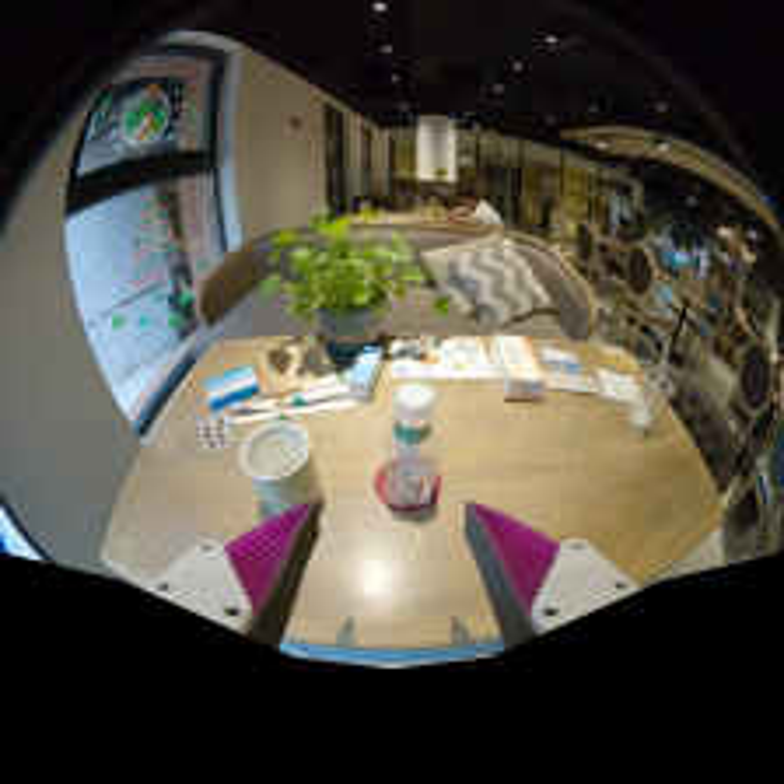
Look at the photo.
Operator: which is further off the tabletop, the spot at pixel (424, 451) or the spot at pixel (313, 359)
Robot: the spot at pixel (424, 451)
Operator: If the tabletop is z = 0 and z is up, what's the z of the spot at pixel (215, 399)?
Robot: approx. 2.1 centimeters
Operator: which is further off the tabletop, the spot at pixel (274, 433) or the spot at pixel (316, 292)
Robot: the spot at pixel (316, 292)
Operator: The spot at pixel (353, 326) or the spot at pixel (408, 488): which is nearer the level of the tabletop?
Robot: the spot at pixel (408, 488)
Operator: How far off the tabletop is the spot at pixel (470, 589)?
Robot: approx. 0.0 centimeters
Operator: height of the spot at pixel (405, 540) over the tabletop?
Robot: approx. 0.0 centimeters
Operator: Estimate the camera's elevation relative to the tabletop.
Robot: approx. 35.5 centimeters
